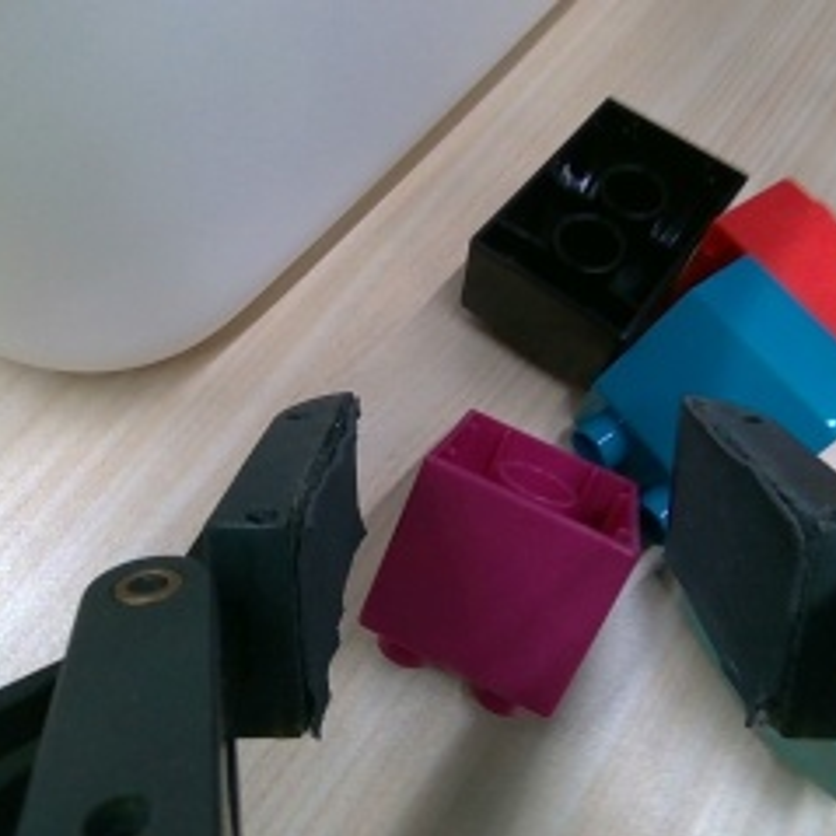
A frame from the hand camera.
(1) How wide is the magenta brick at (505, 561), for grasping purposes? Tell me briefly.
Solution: It's about 30 mm across.
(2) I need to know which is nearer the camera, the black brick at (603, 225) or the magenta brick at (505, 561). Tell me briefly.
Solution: The nearer one is the magenta brick.
